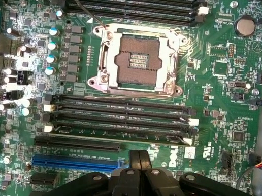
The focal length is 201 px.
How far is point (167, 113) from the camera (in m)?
0.216
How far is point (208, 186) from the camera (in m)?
0.092
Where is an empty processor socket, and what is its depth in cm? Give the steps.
Pixel: (137, 61)
Endpoints: (99, 57), (176, 64)
Size in pixels = sqrt((176 - 99)^2 + (64 - 57)^2) = 77 px
Actual size: about 8.2 cm
Distance = focal length * actual size / size in pixels = 201 * 8.2 / 77 = 21.4 cm
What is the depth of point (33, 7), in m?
0.213
